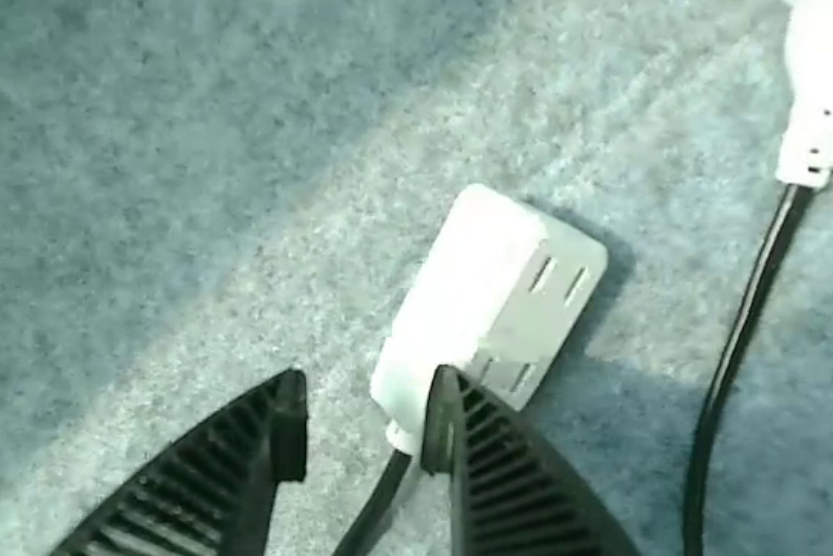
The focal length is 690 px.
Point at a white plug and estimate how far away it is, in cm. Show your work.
Location: (507, 278)
Edge pixels: (405, 297), (547, 370)
Apparent size = sqrt((547 - 405)^2 + (370 - 297)^2) = 160 px
Actual size ≈ 3.4 cm
Depth = focal length * actual size / apparent size = 690 * 3.4 / 160 = 14.7 cm
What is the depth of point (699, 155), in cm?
14.8
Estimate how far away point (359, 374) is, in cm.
16.2
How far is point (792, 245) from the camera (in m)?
0.149
